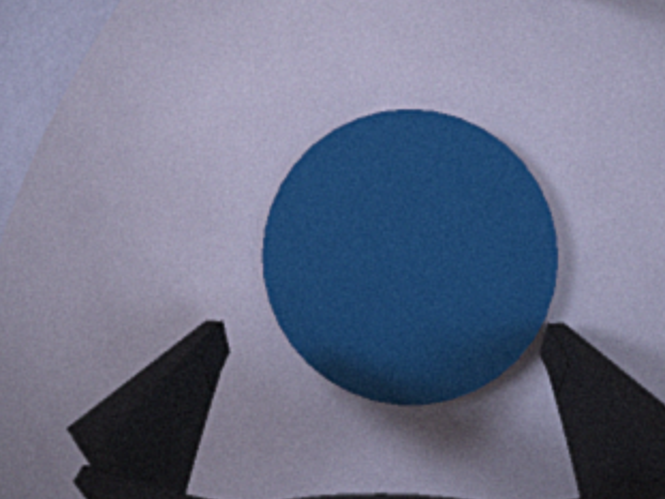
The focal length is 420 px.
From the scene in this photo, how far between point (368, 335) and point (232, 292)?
0.175ft

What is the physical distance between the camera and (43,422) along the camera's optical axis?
0.200 m

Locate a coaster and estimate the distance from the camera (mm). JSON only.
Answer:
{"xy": [409, 258], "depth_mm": 131}

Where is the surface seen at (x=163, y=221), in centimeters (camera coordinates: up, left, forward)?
(1.0, 6.8, 16.2)

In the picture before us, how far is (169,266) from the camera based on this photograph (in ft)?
0.532

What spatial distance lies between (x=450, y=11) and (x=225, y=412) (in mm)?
172

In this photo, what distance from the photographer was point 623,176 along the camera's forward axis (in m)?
0.112

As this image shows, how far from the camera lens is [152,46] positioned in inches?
6.39

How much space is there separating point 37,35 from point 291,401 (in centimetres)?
154.4

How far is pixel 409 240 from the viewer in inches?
5.13

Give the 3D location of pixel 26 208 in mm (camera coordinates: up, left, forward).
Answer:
(16, 170, 193)

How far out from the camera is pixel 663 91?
105 mm

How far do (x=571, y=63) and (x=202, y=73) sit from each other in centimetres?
13.9

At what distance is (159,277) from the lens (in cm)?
16.4

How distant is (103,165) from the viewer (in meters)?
0.172
